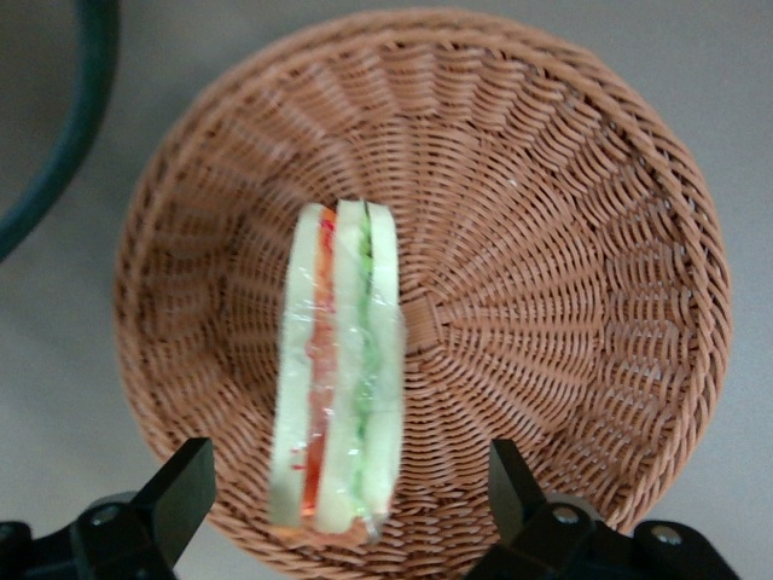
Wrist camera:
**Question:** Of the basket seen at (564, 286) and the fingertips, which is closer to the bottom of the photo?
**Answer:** The fingertips are closer to the bottom edge than the basket seen at (564, 286).

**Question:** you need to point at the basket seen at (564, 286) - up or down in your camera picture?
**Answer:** Camera frame says up.

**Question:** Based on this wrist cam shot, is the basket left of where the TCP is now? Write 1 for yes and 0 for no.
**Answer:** 0

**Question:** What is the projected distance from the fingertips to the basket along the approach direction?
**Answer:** It's 3.8 inches.

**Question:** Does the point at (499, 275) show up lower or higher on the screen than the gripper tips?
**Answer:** In the image, the point at (499, 275) appears higher than the gripper tips.

